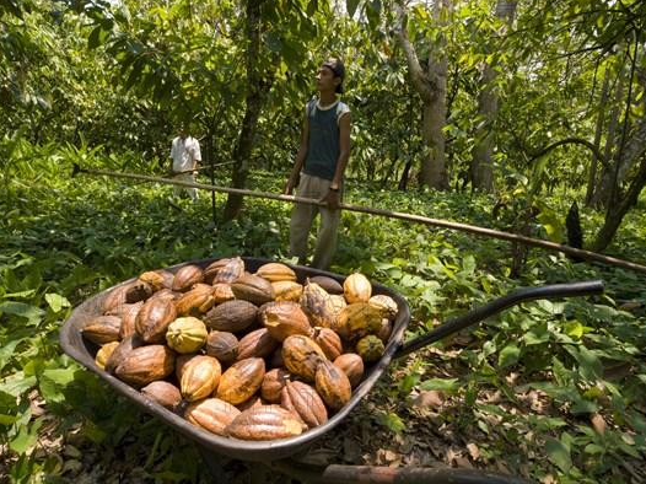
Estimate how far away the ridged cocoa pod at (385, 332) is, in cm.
170.6
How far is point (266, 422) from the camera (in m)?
1.205
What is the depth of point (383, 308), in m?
1.771
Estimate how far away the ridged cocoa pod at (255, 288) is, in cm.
173.5
